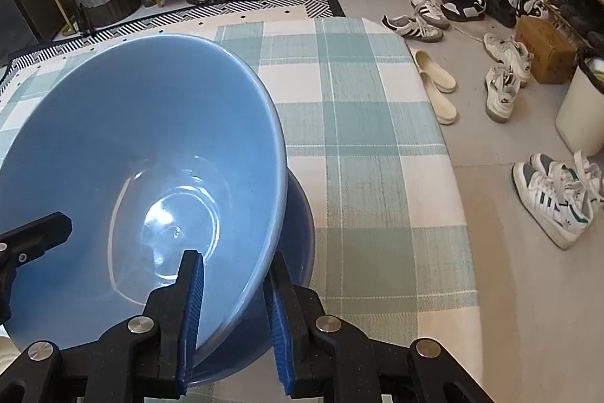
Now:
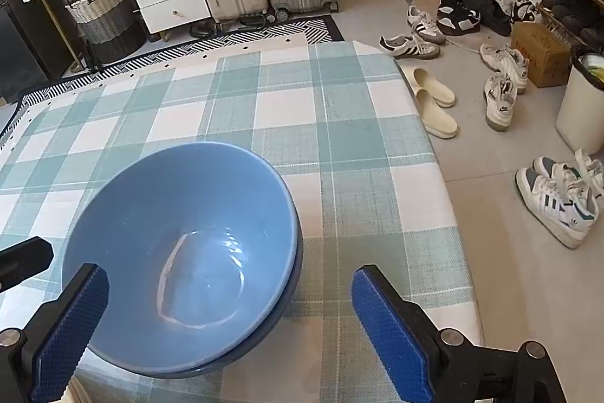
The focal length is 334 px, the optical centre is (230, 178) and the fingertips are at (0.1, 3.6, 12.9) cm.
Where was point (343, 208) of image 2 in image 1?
[349, 197]
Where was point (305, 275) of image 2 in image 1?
[315, 268]
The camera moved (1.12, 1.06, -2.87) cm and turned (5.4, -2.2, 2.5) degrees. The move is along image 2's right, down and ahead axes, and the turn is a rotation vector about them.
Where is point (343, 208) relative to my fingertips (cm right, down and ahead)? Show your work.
Same point in image 1: (349, 197)
Lens distortion: small
Without the rotation = (349, 197) rotated by (-5.4, 2.2, -2.5) degrees = (366, 224)
Disparity in x = 366 − 343 = 23 px
Pixels from centre = 366 − 230 = 136 px
Depth = (focal length × move right − pixels from centre × move ahead) / disparity = (334 × 1.12 − 136 × (-2.87)) / 23 = (374.08 − (-390.32)) / 23 = 764.4 / 23 = 33.2 cm
Right of the camera ≈ 11.8 cm
Down from the camera ≈ 3.1 cm
Offset = (right, down, depth) − fingertips = (11.8, 3.1, 33.2) − (0.1, 3.6, 12.9) = (11.7, -0.5, 20.3) cm
Between the fingers? no
